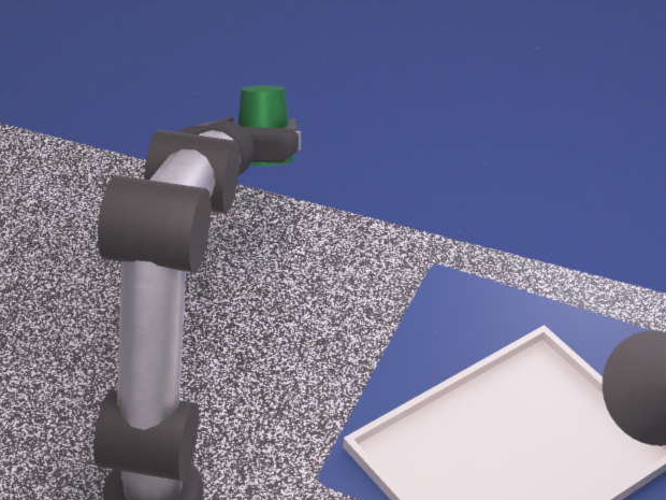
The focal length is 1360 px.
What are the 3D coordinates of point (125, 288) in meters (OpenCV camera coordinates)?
(-0.165, 0.031, 1.077)

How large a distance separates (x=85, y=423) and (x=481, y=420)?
1.247 ft

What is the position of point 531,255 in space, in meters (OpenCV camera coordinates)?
(0.370, 0.010, 2.535)

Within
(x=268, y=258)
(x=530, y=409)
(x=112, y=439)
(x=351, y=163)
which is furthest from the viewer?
(x=351, y=163)

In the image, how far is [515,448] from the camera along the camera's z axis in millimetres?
1285

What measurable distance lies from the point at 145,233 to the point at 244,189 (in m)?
0.51

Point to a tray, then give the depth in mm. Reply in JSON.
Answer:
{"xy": [508, 445], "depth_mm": 1288}

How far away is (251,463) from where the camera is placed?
1.27 m

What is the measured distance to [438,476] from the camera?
125.9cm

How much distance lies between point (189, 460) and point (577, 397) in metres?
0.40

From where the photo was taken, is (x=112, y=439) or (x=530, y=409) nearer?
(x=112, y=439)

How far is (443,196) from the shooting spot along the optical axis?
8.686 ft

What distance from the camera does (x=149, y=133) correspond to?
9.050ft

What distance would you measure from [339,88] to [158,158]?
1698 millimetres

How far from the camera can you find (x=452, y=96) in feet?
9.44

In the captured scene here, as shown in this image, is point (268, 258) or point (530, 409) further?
point (268, 258)

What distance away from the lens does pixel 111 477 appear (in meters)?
1.21

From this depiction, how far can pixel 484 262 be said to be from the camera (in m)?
1.47
